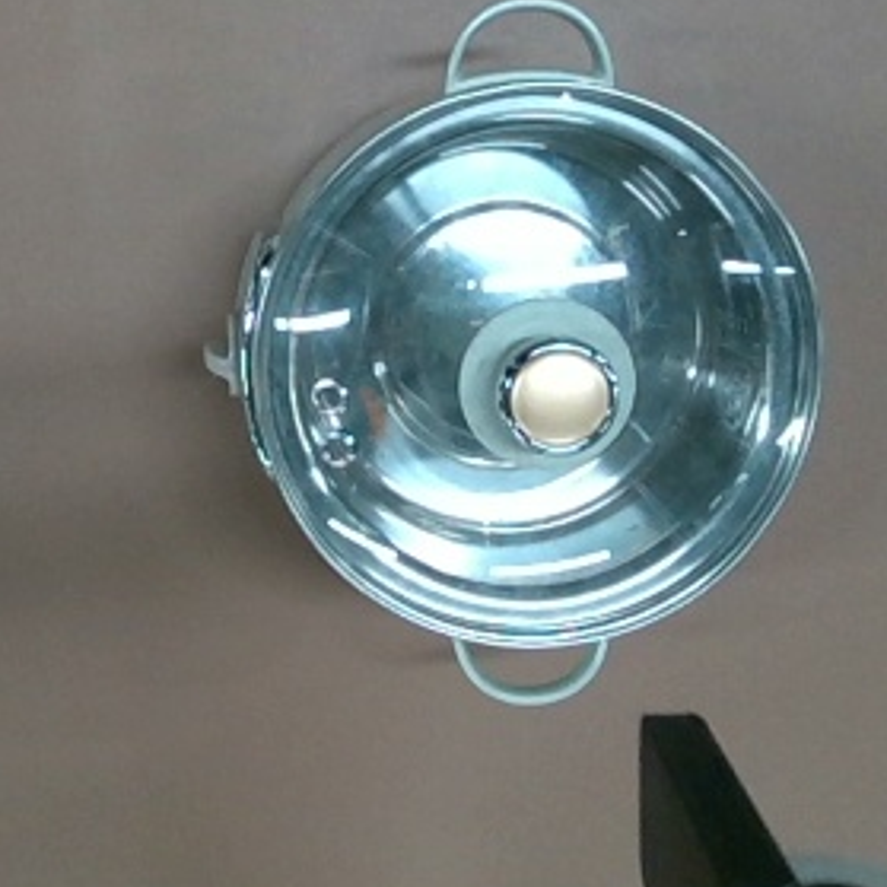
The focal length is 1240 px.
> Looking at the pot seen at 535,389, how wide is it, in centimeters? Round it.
about 25cm
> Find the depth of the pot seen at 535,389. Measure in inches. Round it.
about 18in
